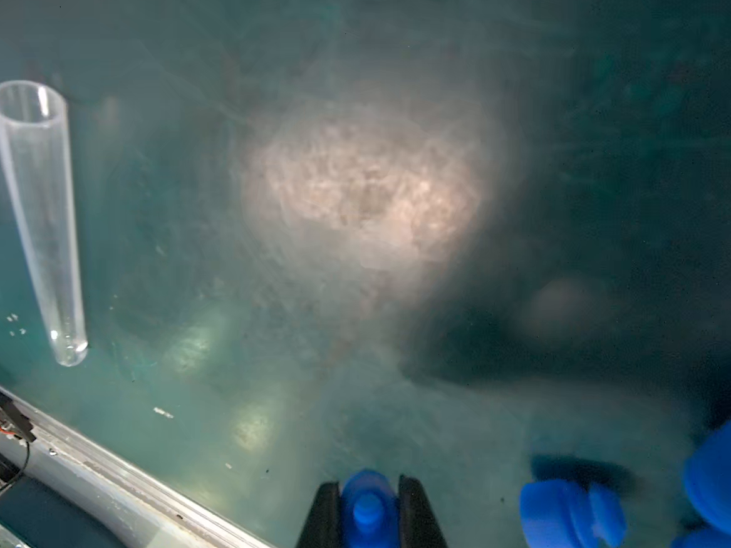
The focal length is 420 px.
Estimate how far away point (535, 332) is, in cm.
9.1
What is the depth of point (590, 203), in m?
0.071
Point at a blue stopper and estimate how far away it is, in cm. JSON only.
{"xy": [366, 500], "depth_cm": 8.8}
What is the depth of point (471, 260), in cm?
8.7
